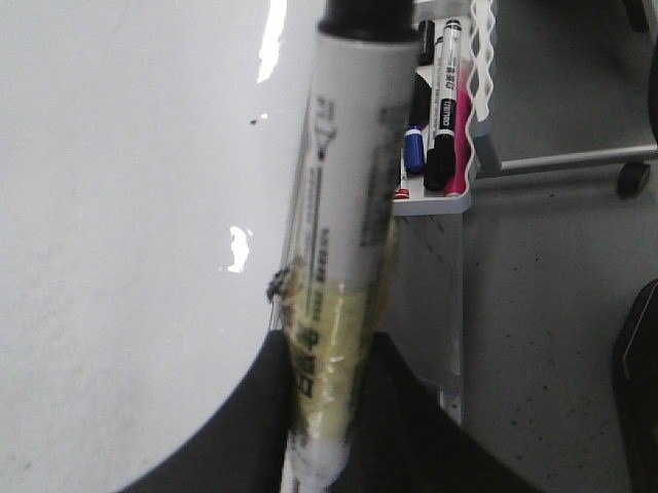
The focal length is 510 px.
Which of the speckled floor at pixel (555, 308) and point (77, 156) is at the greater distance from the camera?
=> the speckled floor at pixel (555, 308)
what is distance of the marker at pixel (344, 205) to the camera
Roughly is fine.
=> 88 mm
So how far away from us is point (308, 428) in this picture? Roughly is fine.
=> 107 mm
